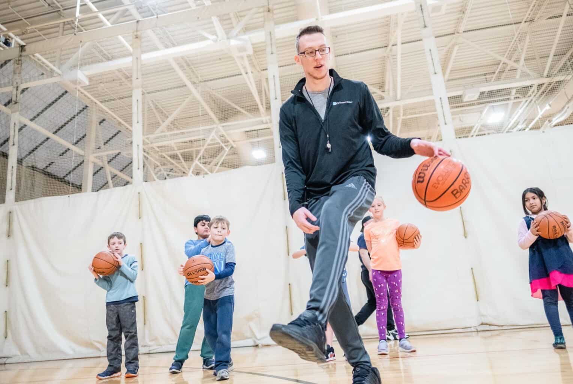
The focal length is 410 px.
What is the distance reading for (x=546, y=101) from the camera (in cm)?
536

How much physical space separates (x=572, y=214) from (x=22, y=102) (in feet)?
26.2

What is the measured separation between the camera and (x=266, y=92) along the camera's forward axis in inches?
278

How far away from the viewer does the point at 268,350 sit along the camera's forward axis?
4.66m

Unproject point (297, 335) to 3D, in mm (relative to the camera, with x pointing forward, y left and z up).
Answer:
(1282, -35, -448)

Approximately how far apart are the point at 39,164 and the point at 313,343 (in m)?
6.41

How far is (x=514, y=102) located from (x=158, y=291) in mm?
5611

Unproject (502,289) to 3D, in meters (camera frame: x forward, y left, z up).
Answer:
(4.72, -2.48, -1.12)

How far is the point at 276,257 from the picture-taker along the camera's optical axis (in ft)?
17.1

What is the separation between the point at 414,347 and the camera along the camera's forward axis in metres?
3.62

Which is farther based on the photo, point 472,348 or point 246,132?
point 246,132

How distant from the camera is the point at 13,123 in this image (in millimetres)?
6535

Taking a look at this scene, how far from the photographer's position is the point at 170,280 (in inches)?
211

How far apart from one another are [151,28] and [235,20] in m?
1.32

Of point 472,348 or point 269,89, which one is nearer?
point 472,348

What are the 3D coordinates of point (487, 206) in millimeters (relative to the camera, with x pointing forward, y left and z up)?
(4949, -2424, -178)

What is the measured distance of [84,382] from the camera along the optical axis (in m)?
3.22

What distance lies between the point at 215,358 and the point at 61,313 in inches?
143

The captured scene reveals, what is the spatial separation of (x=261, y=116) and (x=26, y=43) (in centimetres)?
469

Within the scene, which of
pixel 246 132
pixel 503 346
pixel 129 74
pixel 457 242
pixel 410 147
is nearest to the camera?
pixel 410 147

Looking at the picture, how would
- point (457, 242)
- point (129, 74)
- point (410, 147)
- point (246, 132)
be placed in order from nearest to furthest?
1. point (410, 147)
2. point (457, 242)
3. point (246, 132)
4. point (129, 74)

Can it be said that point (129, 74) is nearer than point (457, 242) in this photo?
No

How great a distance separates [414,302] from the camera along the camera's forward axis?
4.83 m
